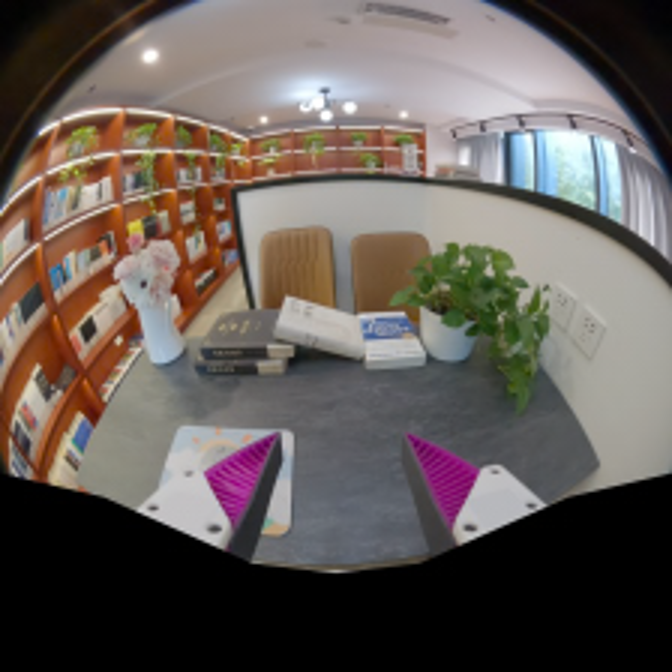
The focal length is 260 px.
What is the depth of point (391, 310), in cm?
122.5
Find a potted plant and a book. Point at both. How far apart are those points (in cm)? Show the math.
Potted plant: at (466, 292), depth: about 41.0 cm
Book: at (301, 322), depth: about 59.7 cm
Gap in the image plane: about 30.7 cm
Depth gap = 59.7 - 41.0 = 18.7 cm
Total distance = sqrt(gap in the image plane^2 + depth gap^2) = sqrt(30.7^2 + 18.7^2) = 35.9 cm
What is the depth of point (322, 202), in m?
1.36
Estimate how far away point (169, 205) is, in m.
1.88
